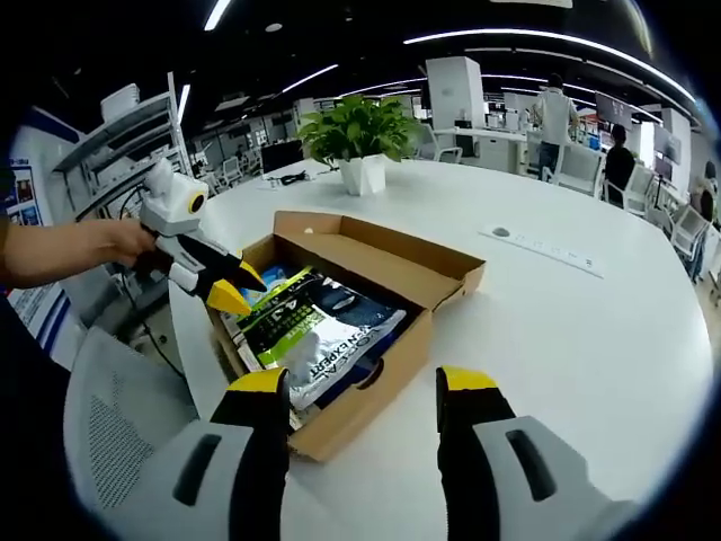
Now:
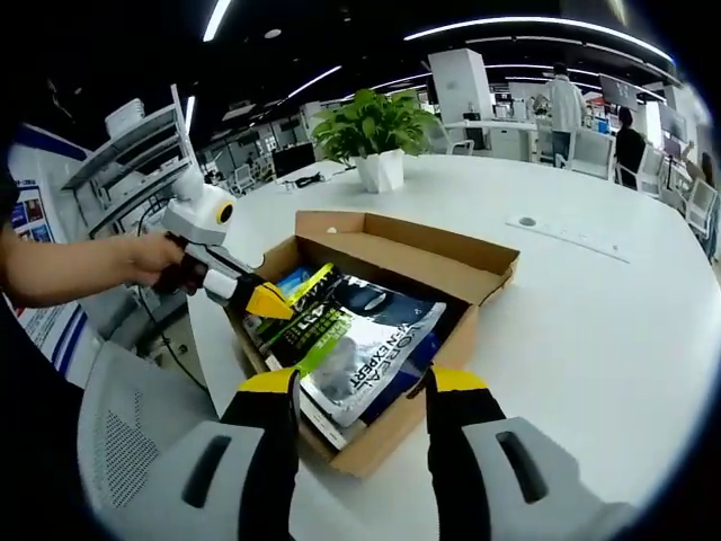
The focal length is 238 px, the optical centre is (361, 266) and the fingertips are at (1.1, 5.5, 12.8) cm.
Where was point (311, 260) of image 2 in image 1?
[289, 259]
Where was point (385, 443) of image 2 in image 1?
[342, 428]
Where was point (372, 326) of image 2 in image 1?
[337, 324]
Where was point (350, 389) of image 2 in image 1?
[309, 378]
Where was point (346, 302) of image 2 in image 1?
[318, 301]
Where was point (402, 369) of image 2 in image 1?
[358, 364]
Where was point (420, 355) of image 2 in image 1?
[374, 353]
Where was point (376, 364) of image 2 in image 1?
[335, 359]
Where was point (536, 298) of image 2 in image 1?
[501, 306]
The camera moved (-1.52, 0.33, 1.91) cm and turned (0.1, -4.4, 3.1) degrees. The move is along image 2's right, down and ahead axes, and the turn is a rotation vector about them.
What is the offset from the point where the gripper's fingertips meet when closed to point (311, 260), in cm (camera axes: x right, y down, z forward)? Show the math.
In image 1: (289, 259)
Lens distortion: small
Corrected for the turn = (289, 259) rotated by (-0.1, 4.4, -3.1) degrees = (308, 263)
Parallax in x = 308 − 311 = -3 px, too small to triangulate
Depth by eye ≈ 36.4 cm
Right of the camera ≈ -7.8 cm
Down from the camera ≈ -0.9 cm
From the fingertips = (right, down, depth) − fingertips = (-7.8, -0.9, 36.4) − (1.1, 5.5, 12.8) = (-8.9, -6.4, 23.6) cm
Between the fingers? no
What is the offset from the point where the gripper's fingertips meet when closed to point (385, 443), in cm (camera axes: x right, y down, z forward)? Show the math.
In image 1: (342, 428)
Lens distortion: too large to triangulate
Depth by eye ≈ 13.3 cm
Right of the camera ≈ 1.7 cm
Down from the camera ≈ 12.5 cm
From the fingertips = (right, down, depth) − fingertips = (1.7, 12.5, 13.3) − (1.1, 5.5, 12.8) = (0.6, 7.0, 0.5) cm
Between the fingers? no
